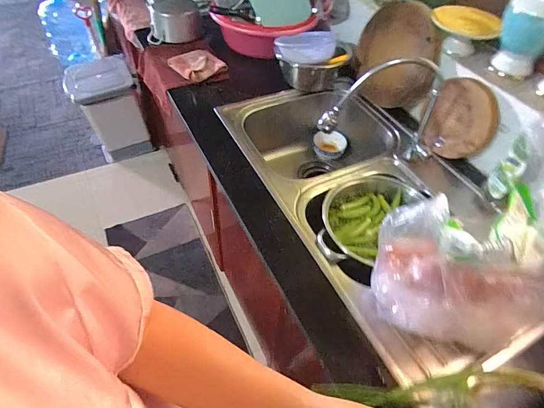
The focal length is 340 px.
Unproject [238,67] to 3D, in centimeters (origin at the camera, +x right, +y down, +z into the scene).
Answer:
(-12.5, -52.5, 132.7)

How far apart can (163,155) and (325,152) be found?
47.94 inches

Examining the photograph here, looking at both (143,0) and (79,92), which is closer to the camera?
(143,0)

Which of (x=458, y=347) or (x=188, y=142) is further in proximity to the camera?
(x=188, y=142)

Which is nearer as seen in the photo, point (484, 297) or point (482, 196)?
point (484, 297)

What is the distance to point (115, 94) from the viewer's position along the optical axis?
5.718 ft

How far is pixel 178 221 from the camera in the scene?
5.650 ft

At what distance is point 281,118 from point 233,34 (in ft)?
1.055

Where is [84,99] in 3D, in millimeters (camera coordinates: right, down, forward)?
(-921, -516, 1720)

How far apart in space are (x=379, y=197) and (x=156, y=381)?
26.27 inches

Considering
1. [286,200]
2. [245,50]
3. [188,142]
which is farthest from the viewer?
[188,142]

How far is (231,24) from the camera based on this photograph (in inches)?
44.18

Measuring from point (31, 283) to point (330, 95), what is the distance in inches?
40.23

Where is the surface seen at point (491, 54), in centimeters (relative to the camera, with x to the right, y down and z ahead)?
(52.8, -35.9, 81.2)

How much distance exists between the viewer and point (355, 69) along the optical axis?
3.457ft

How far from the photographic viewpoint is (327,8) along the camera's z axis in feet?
4.003

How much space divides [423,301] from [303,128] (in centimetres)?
81.2

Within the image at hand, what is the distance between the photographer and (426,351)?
0.593 meters

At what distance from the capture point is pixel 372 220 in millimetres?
798

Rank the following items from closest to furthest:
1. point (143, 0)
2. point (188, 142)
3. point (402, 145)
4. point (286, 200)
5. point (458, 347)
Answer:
point (458, 347), point (286, 200), point (402, 145), point (143, 0), point (188, 142)

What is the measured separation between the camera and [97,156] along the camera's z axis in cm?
208.1

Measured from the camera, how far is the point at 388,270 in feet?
1.839

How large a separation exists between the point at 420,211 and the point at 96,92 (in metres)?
1.762
